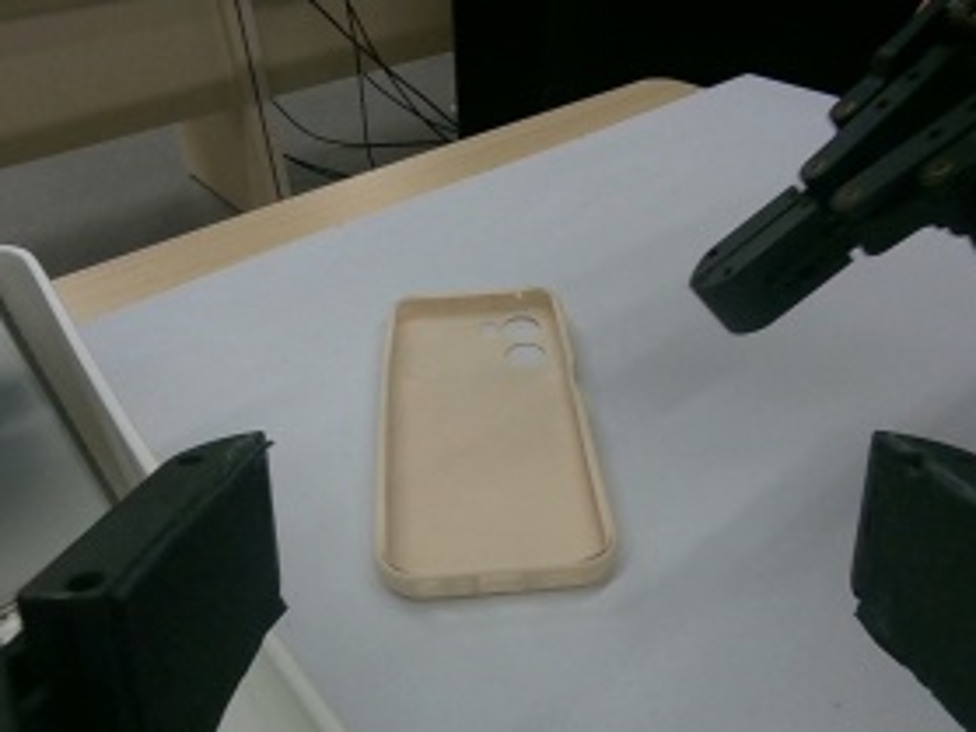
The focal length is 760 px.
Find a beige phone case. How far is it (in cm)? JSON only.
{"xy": [494, 523], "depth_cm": 27.2}
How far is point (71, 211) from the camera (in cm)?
200.6
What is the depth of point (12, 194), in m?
2.090
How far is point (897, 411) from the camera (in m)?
0.316
